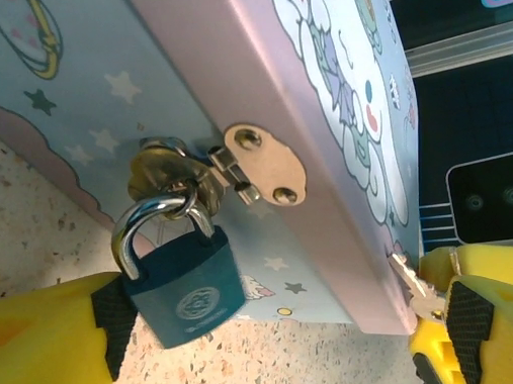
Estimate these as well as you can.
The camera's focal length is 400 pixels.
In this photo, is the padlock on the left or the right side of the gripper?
Left
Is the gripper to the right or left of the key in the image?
Left
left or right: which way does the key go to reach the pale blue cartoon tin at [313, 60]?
Left
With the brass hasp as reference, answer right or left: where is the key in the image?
Right
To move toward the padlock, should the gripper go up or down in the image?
Up
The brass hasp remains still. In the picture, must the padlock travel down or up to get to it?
Up
